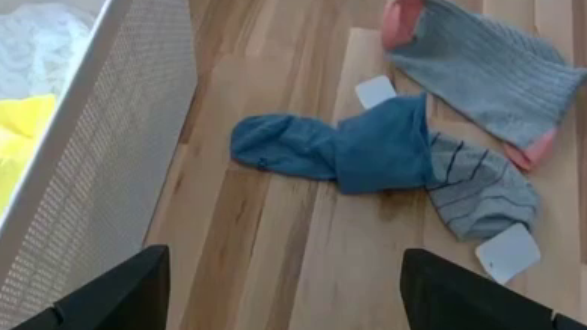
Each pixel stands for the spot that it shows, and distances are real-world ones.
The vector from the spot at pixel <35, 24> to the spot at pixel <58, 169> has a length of 24.3 centimeters.
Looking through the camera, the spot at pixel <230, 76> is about 51.5 centimeters away.
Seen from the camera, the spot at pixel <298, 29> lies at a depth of 54.5 centimeters.
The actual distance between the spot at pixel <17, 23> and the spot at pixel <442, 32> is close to 40.0 centimeters.
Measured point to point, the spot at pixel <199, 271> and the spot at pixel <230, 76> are 21.2 centimeters apart.
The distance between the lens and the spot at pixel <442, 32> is 50.1 centimeters.
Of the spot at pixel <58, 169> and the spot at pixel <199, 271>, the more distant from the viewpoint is the spot at pixel <199, 271>.
